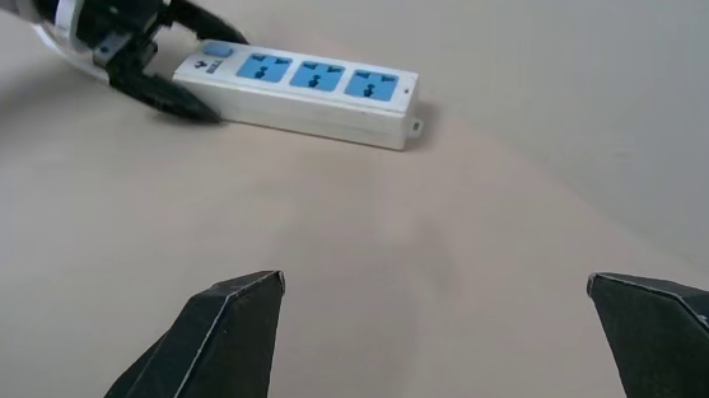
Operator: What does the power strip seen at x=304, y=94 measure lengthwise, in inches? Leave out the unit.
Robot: 6.9
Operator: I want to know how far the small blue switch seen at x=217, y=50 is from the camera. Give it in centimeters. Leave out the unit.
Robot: 38.7
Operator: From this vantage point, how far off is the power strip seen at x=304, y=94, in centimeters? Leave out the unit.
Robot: 35.6
